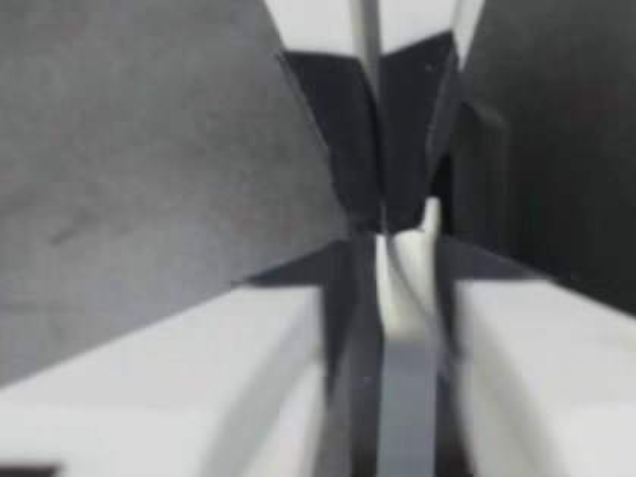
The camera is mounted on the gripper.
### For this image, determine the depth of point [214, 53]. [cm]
45.8 centimetres

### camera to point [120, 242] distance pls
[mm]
440 millimetres

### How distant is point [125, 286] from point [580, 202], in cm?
20.0 centimetres

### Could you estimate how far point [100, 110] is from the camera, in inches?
18.3 inches

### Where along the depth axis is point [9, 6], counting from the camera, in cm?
49.8 centimetres

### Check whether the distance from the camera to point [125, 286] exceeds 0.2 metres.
yes

